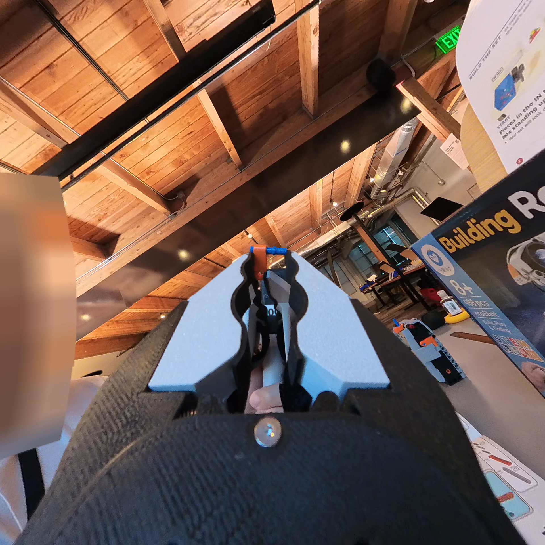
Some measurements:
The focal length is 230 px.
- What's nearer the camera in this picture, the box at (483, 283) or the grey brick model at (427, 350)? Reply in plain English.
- I'd say the box.
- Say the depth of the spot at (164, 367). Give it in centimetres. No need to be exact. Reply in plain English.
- About 7 centimeters.
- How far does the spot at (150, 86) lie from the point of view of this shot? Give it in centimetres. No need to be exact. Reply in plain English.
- Estimated at 183 centimeters.
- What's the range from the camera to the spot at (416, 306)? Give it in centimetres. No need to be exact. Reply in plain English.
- Somewhere near 450 centimeters.
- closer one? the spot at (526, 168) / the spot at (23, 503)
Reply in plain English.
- The closer one is the spot at (526, 168).
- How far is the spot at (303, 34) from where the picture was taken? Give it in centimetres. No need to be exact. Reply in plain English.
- It's about 232 centimeters away.
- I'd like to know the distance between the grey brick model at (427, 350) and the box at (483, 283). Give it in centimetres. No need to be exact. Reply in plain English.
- Just about 22 centimeters.
